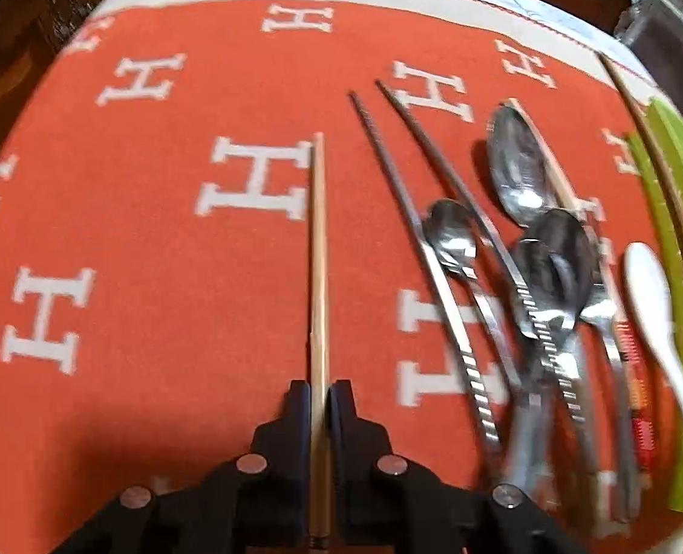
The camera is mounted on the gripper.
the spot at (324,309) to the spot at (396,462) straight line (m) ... 0.071
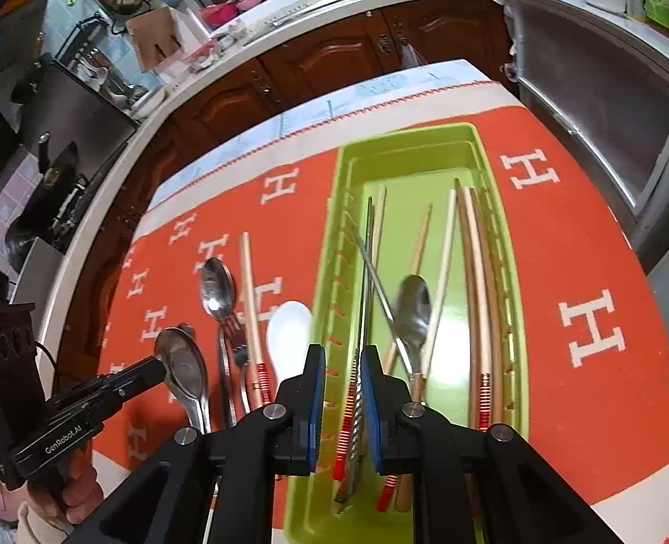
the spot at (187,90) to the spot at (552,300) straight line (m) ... 0.991
